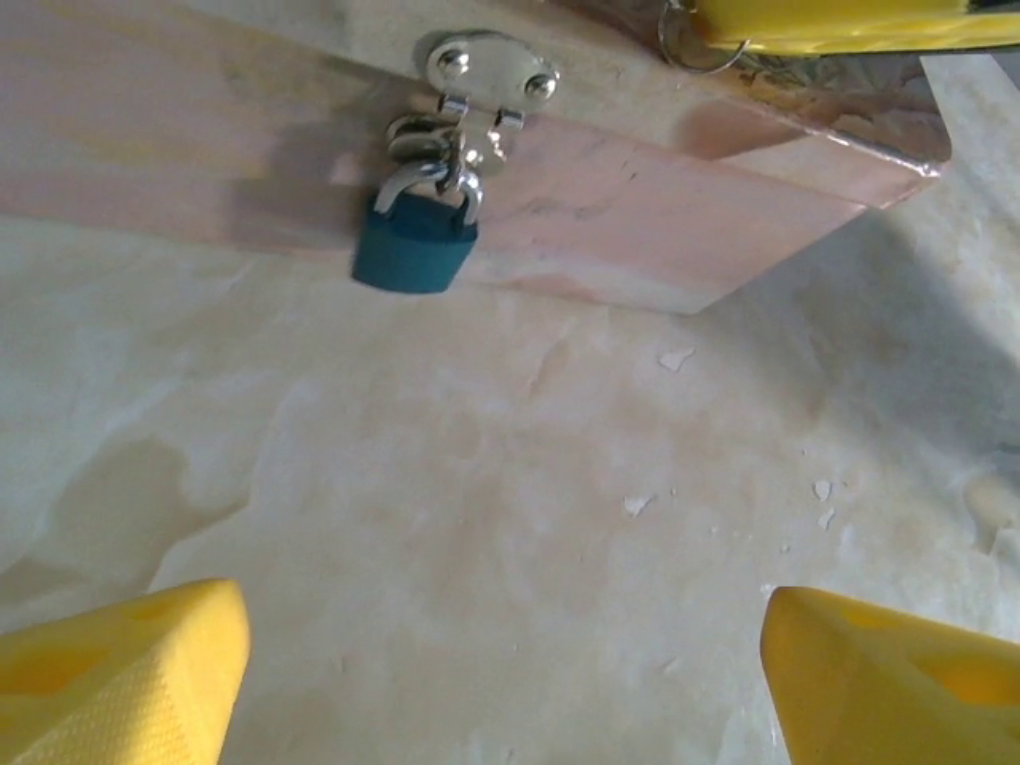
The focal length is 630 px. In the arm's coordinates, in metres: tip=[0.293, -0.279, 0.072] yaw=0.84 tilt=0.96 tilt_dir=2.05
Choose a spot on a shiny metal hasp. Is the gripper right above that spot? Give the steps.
Shiny metal hasp: at (490, 72)
Going straight down, the gripper lands at: (390, 630)
Error right in the image ≈ -0.016 m (measured in the arm's xy plane; from this camera angle, the point appears right of the landing spot)
Error up in the image ≈ 0.081 m
Image right, in the arm's axes = (cos(yaw), sin(yaw)) = (cos(0.84), sin(0.84)) = (0.667, 0.745)
Image up, in the arm's axes = (-sin(yaw), cos(yaw)) = (-0.745, 0.667)
Move = error right × image right + error up × image up = -0.016 × (0.667, 0.745) + 0.081 × (-0.745, 0.667) = (-0.071, 0.042) m
Goal = tip + move = (0.293, -0.279) + (-0.071, 0.042) = (0.222, -0.237) m
Length of the move = √((-0.071)² + 0.042²) = 0.082 m
Lined up (within 0.02 m)? 0.082 ≥ 0.02, so no
